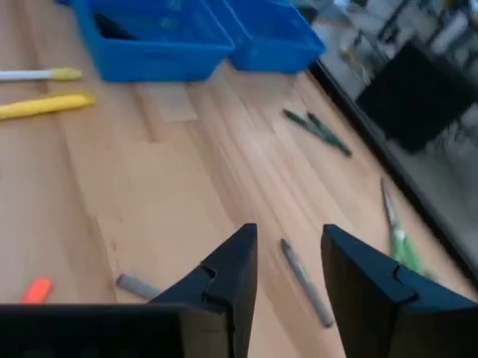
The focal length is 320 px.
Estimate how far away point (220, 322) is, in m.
0.051
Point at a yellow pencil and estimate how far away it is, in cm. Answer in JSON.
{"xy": [51, 103], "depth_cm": 27.5}
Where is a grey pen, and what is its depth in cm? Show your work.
Location: (308, 284)
Edges: (282, 239), (330, 325)
Span in the image = sqrt((330 - 282)^2 + (325 - 239)^2) = 98 px
True span ≈ 8.6 cm
Distance from the camera = focal length * true span / span in the image = 320 * 8.6 / 98 = 28.1 cm
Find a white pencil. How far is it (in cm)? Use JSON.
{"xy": [62, 74], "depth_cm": 30.1}
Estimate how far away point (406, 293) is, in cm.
6.4
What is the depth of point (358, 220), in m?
0.382
